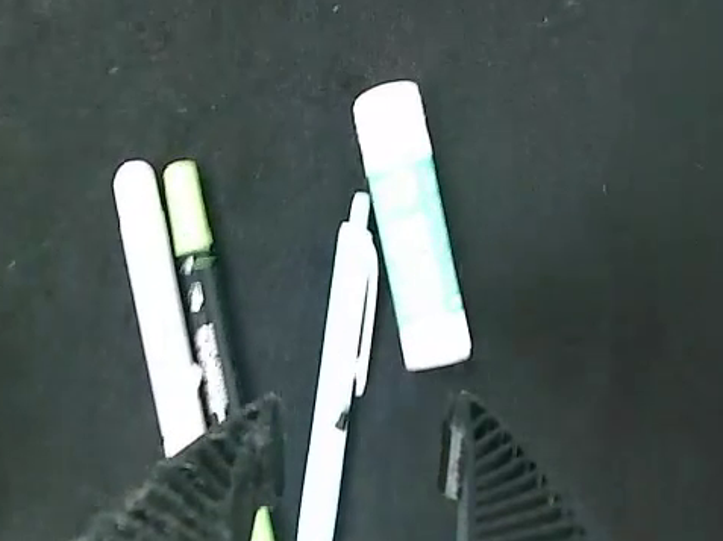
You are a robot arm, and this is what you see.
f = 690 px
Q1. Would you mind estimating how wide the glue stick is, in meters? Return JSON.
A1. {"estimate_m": 0.021}

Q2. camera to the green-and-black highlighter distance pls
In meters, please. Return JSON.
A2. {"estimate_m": 0.210}

